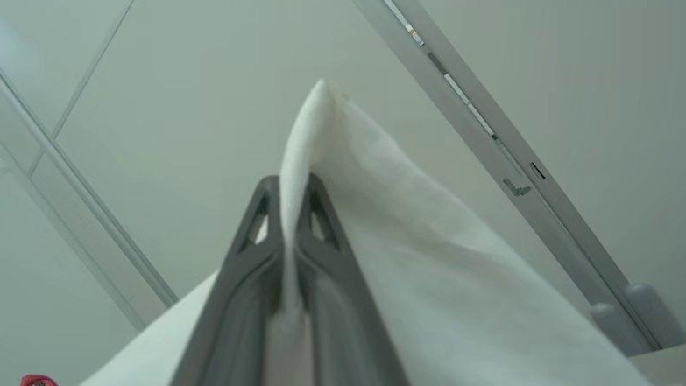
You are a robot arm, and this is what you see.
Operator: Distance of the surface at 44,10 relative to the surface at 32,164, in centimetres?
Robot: 46.0 centimetres.
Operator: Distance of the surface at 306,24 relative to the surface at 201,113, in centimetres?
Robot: 31.8 centimetres.
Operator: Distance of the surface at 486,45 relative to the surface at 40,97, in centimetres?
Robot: 111.6 centimetres.
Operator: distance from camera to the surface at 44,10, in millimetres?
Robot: 930 millimetres.
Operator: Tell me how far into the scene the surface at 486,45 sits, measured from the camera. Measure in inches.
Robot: 26.0 inches.
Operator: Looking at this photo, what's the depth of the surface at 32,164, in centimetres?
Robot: 113.4 centimetres.
